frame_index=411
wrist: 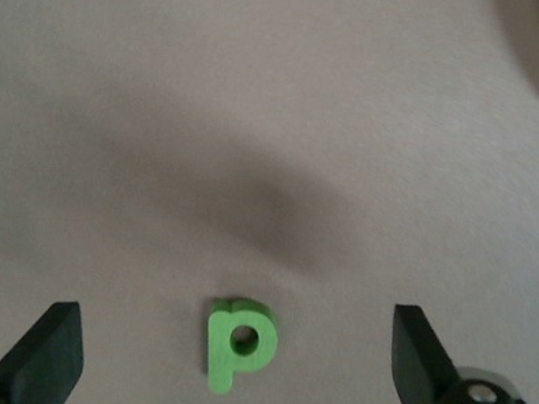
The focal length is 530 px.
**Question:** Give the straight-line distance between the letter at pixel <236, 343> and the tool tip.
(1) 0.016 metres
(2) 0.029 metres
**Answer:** (2)

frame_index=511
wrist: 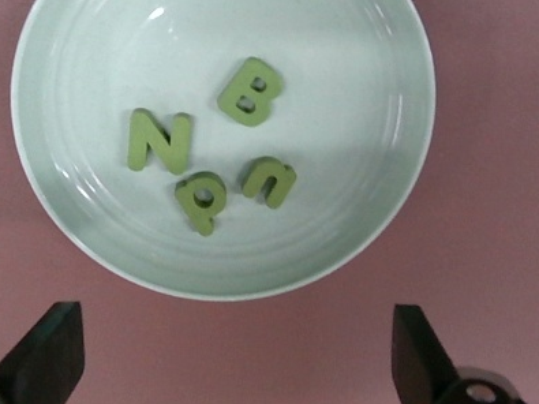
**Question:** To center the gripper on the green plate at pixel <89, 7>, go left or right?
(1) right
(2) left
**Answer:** (2)

